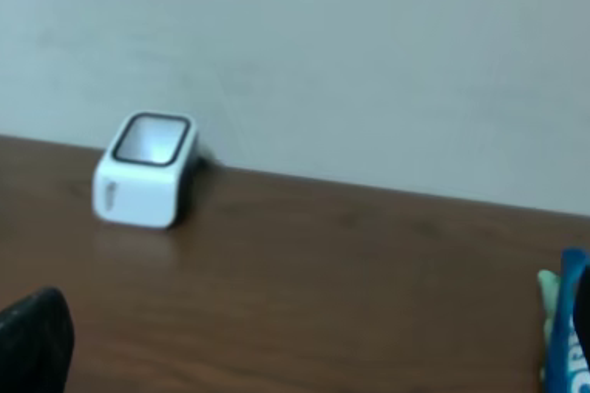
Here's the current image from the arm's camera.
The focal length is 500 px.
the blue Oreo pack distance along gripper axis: 182 mm
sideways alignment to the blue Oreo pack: right: 181 mm
